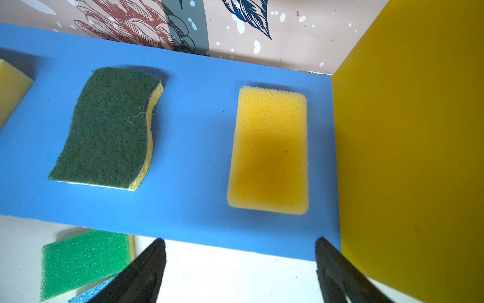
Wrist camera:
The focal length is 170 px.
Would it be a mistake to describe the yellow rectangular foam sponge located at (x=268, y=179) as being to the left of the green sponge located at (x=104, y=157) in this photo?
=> Yes
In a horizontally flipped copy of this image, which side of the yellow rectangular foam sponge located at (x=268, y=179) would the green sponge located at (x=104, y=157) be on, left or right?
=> Right
